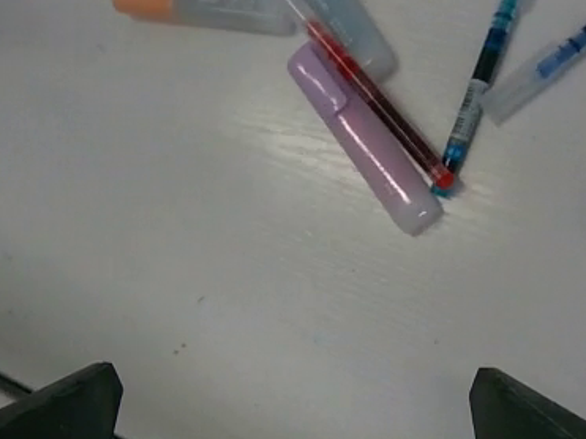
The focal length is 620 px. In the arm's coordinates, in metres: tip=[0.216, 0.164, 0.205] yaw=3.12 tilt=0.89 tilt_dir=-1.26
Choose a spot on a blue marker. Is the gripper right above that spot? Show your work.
Blue marker: at (552, 62)
Where the gripper would land: (447, 322)
Error right in the image ≈ 0.050 m
Error up in the image ≈ 0.127 m
Image right, in the arm's axes = (cos(yaw), sin(yaw)) = (cos(3.12), sin(3.12)) = (-1.000, 0.022)
Image up, in the arm's axes = (-sin(yaw), cos(yaw)) = (-0.022, -1.000)
Move = error right × image right + error up × image up = 0.050 × (-1.000, 0.022) + 0.127 × (-0.022, -1.000) = (-0.053, -0.126) m
Target = tip + move = (0.216, 0.164) + (-0.053, -0.126) = (0.163, 0.038) m
Distance to move = √((-0.053)² + (-0.126)²) = 0.137 m
Lined up (within 0.02 m)? 0.137 ≥ 0.02, so no
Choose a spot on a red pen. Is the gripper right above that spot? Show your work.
Red pen: at (419, 149)
Where the gripper would land: (447, 322)
Error right in the image ≈ -0.013 m
Error up in the image ≈ 0.090 m
Image right, in the arm's axes = (cos(yaw), sin(yaw)) = (cos(3.12), sin(3.12)) = (-1.000, 0.022)
Image up, in the arm's axes = (-sin(yaw), cos(yaw)) = (-0.022, -1.000)
Move = error right × image right + error up × image up = -0.013 × (-1.000, 0.022) + 0.090 × (-0.022, -1.000) = (0.011, -0.090) m
Target = tip + move = (0.216, 0.164) + (0.011, -0.090) = (0.227, 0.074) m
Distance to move = √(0.011² + (-0.090)²) = 0.091 m
Lined up (within 0.02 m)? 0.091 ≥ 0.02, so no
